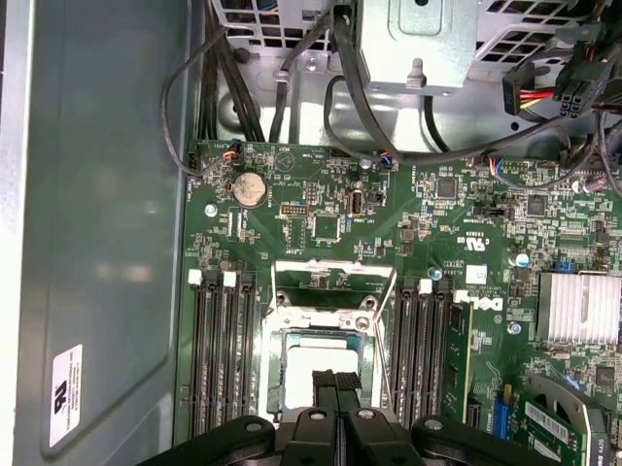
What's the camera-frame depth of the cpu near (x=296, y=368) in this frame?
~23.3 cm

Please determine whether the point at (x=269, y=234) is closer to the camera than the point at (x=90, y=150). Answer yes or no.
no

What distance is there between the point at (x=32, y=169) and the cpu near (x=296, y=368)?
~17.9 cm

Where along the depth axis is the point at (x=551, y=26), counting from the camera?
~20.3 cm

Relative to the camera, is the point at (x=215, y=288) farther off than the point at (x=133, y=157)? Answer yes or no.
yes

